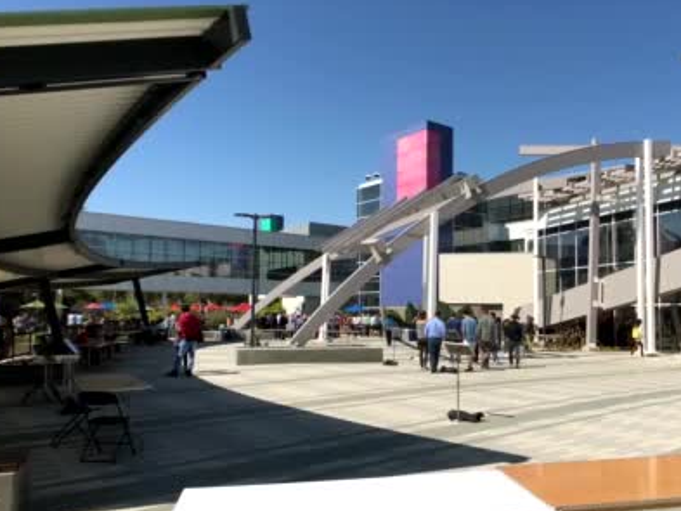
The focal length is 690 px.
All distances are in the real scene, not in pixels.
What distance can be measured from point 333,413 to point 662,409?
5738 millimetres

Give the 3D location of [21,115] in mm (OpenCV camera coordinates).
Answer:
(-2923, -1292, 6629)

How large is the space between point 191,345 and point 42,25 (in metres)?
14.0

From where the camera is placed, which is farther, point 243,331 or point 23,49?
point 243,331

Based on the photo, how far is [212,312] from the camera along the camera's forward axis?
51.0 m

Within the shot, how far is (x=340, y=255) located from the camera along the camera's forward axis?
90.5 feet

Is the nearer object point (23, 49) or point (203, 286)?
point (23, 49)

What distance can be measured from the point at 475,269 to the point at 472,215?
824 centimetres

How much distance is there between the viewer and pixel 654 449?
8303 mm

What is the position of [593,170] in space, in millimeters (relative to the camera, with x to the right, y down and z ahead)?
(11864, -3981, 31642)

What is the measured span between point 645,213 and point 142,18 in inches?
1049

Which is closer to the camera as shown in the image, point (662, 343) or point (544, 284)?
point (662, 343)

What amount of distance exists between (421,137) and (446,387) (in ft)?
146

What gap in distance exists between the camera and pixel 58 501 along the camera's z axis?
250 inches

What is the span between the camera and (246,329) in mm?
42597

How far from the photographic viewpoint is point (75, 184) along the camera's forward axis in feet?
33.7

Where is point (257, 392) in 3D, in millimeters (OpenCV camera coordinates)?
(-1717, 2861, 14604)

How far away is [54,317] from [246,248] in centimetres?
5502

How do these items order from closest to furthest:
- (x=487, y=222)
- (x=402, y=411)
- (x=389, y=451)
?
(x=389, y=451), (x=402, y=411), (x=487, y=222)

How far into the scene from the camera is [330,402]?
12.8 metres

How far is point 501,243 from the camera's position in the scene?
153 ft

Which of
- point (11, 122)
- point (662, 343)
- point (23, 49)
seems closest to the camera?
point (23, 49)

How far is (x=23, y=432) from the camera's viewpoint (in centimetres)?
1029
